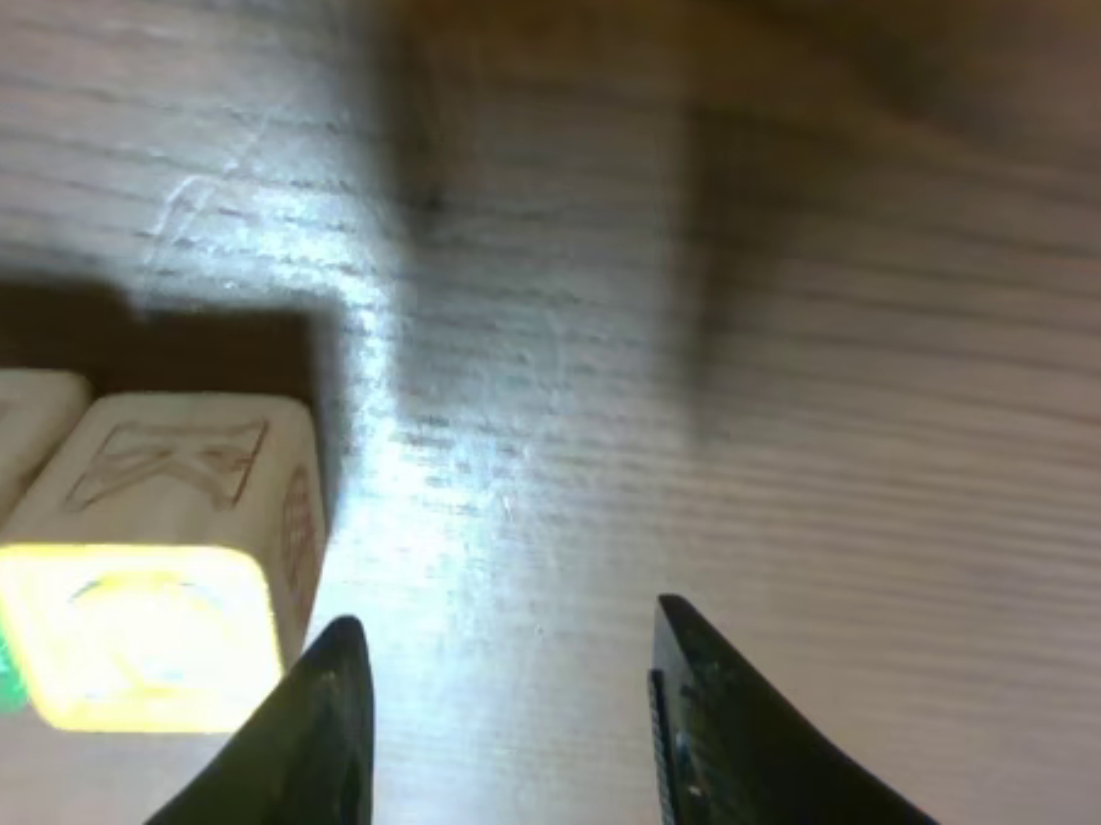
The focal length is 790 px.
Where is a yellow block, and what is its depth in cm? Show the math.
Position in the image: (140, 630)
Endpoints: (8, 638), (277, 638)
Size in pixels = 277 − 8 = 269 px
Real size ≈ 3.0 cm
Depth = focal length × real size / size in pixels = 790 × 3.0 / 269 = 8.8 cm
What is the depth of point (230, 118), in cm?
8.9
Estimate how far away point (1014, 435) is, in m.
0.11
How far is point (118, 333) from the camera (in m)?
0.10
